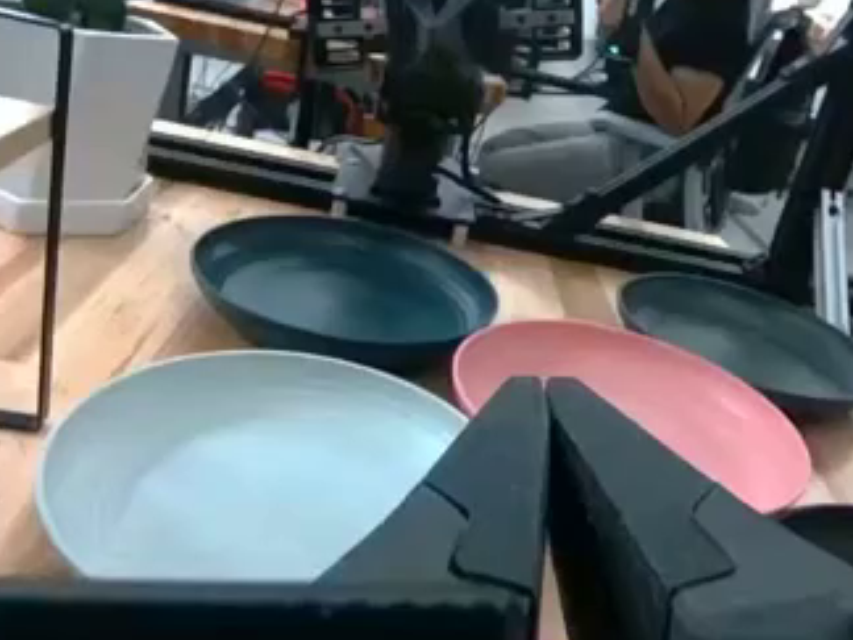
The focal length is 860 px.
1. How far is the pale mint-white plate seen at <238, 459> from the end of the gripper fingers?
Looks like 33.0 centimetres.
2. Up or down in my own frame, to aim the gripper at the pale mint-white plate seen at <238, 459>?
Go down.
